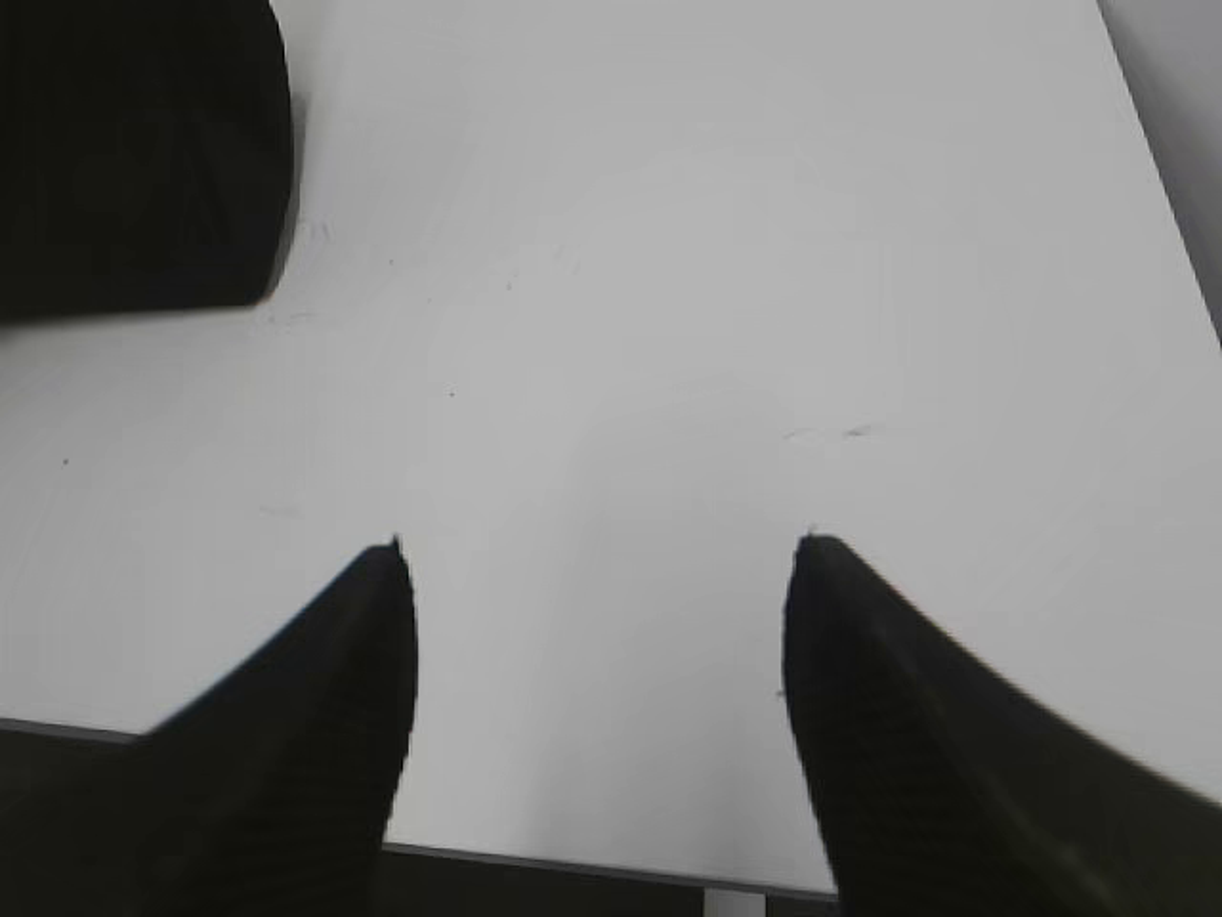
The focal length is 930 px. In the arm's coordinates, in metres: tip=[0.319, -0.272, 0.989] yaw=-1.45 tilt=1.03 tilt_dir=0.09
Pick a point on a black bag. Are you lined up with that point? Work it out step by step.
Black bag: at (146, 151)
Going straight down, the gripper lands at: (563, 895)
Offset right in the image ≈ -0.164 m
Offset up in the image ≈ 0.246 m
Image right, in the arm's axes = (cos(yaw), sin(yaw)) = (cos(-1.45), sin(-1.45)) = (0.121, -0.993)
Image up, in the arm's axes = (-sin(yaw), cos(yaw)) = (0.993, 0.121)
Move = offset right · image right + offset up · image up = -0.164 · (0.121, -0.993) + 0.246 · (0.993, 0.121) = (0.224, 0.193) m
Target = tip + move = (0.319, -0.272) + (0.224, 0.193) = (0.543, -0.079) m
Distance to move = √(0.224² + 0.193²) = 0.296 m
Lined up (within 0.02 m)? 0.296 ≥ 0.02, so no
